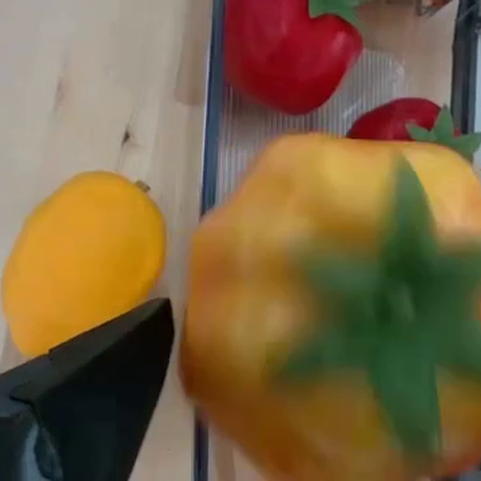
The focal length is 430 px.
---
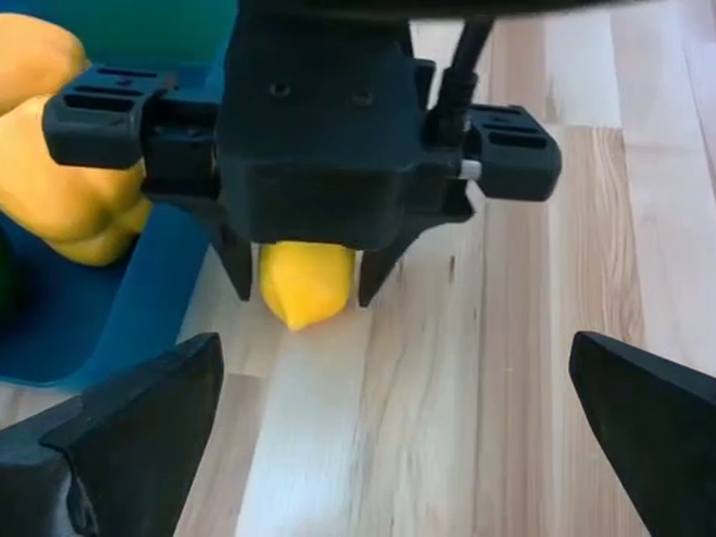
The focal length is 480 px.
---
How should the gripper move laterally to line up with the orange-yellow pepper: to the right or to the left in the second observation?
left
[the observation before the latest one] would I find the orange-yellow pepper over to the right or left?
right
